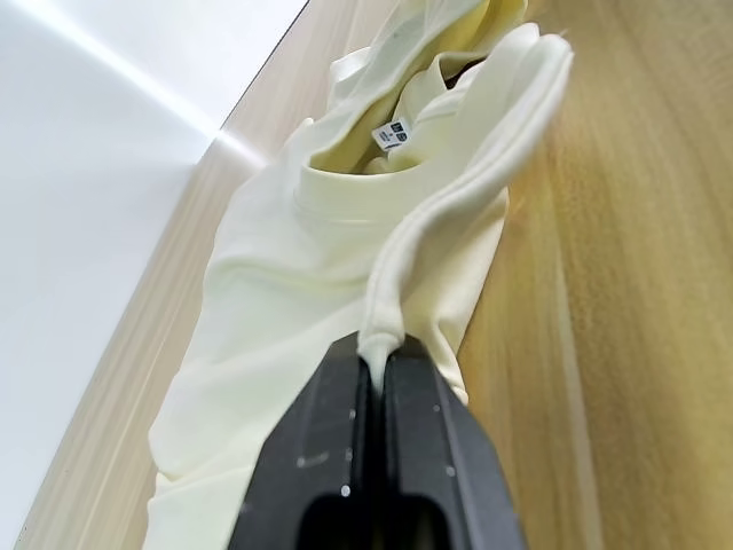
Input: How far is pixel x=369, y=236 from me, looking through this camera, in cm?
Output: ~16.1 centimetres
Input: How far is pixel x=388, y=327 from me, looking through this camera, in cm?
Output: ~7.3 centimetres
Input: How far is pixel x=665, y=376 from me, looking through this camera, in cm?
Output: ~8.9 centimetres
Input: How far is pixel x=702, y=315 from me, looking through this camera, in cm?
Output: ~8.8 centimetres
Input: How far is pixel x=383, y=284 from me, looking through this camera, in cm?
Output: ~7.9 centimetres
